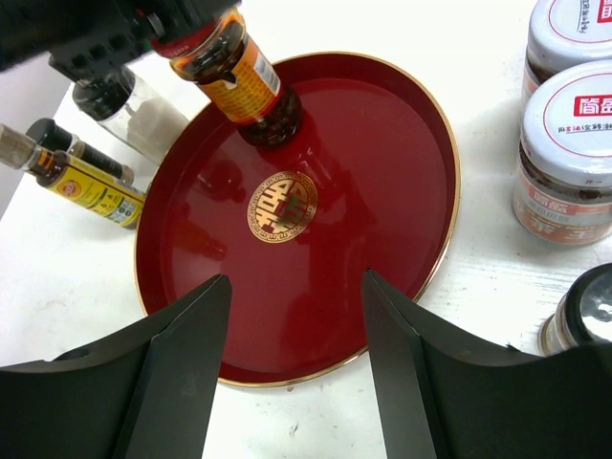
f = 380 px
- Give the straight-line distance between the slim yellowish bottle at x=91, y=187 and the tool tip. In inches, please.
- About 11.4 in.
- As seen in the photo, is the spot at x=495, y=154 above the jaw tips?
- Yes.
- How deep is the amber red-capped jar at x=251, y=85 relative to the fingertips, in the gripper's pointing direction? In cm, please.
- About 19.9 cm.
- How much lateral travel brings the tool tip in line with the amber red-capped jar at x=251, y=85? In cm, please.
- Left 3.8 cm.
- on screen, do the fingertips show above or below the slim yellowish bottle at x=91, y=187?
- Below.
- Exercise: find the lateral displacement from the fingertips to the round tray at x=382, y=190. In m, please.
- Right 0.066 m.
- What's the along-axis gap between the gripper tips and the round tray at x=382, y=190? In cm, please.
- About 13.6 cm.
